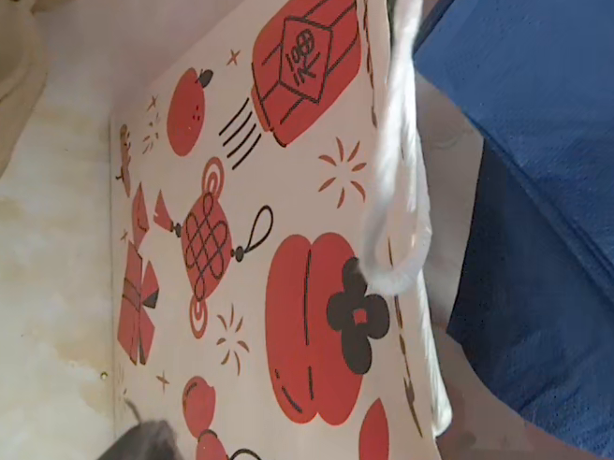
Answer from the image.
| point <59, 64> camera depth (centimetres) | 37.3 |
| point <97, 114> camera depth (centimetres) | 37.9 |
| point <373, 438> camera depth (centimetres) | 19.5 |
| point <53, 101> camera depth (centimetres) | 36.8 |
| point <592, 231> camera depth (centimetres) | 16.7 |
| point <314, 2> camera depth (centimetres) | 21.1 |
